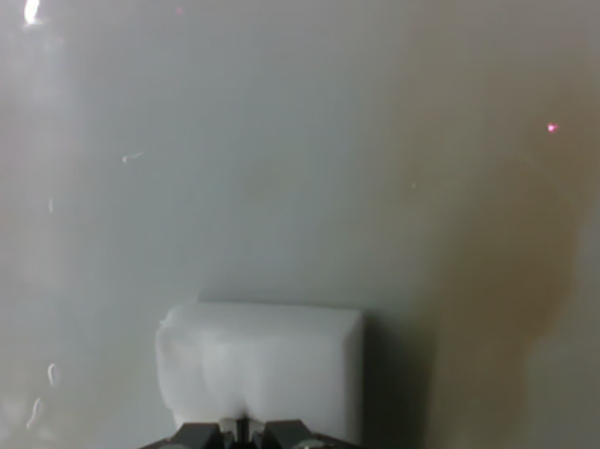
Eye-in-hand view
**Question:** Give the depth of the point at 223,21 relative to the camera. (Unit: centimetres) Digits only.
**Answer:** 25.3

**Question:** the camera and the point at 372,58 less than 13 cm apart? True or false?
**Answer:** false

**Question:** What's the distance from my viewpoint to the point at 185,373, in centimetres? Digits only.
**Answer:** 24.7

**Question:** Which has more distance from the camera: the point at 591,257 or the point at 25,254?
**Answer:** point at 25,254

